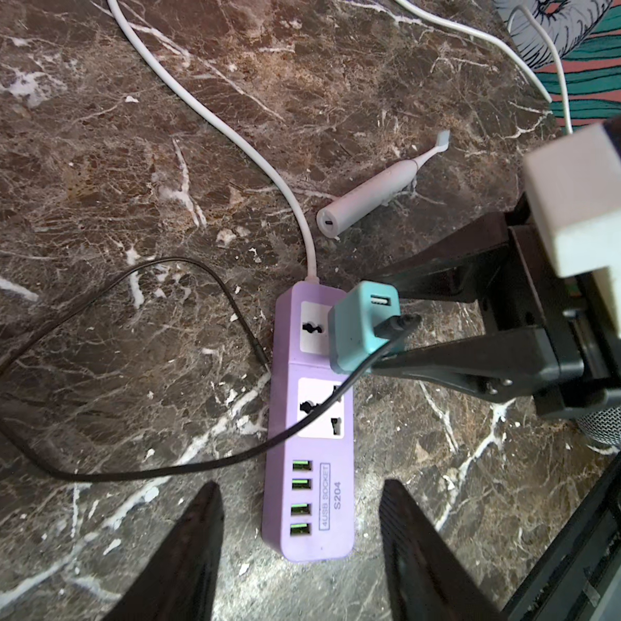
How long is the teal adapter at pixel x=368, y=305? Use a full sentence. Judging from the image, the teal adapter at pixel x=368, y=305 is about 53 millimeters long.
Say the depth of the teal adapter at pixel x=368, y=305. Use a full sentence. From where the picture was taken, the teal adapter at pixel x=368, y=305 is about 184 millimeters away.
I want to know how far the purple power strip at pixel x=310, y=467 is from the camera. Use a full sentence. The depth of the purple power strip at pixel x=310, y=467 is 211 millimeters.
